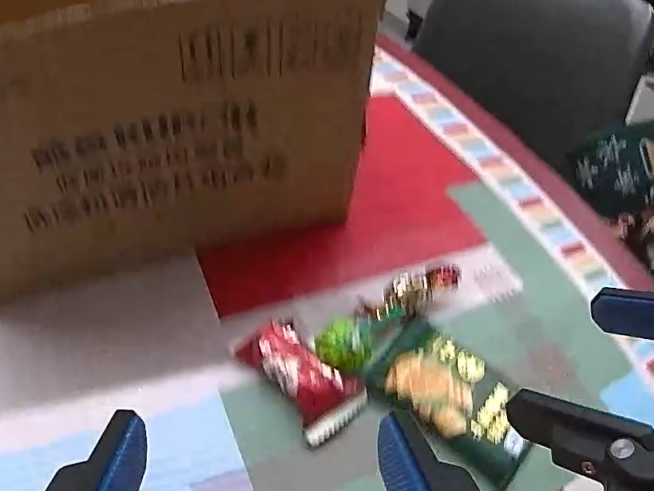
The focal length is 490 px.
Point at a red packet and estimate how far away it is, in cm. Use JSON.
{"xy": [296, 377], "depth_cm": 21.1}
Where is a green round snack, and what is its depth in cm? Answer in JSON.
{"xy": [344, 345], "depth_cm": 21.9}
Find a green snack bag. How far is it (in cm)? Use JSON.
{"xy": [452, 401], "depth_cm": 20.9}
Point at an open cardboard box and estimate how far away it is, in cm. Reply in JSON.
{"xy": [124, 105], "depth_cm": 19.2}
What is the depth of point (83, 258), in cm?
25.4
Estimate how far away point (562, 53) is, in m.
0.545
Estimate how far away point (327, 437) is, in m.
0.210
